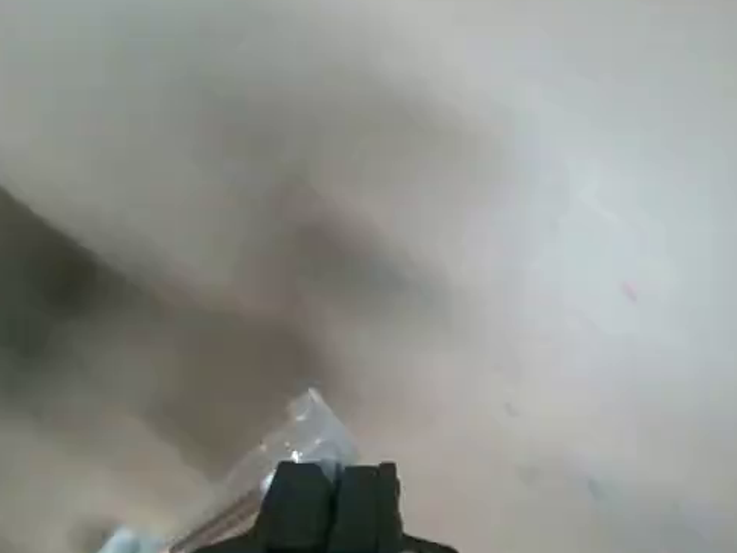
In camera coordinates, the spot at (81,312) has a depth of 12 inches.
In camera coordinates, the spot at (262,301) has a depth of 11 inches.
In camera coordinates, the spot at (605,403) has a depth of 11 inches.
